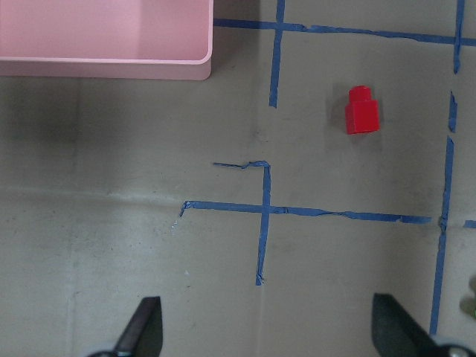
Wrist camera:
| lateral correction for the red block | 13.7 cm to the right |
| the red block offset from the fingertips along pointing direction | 27.6 cm |
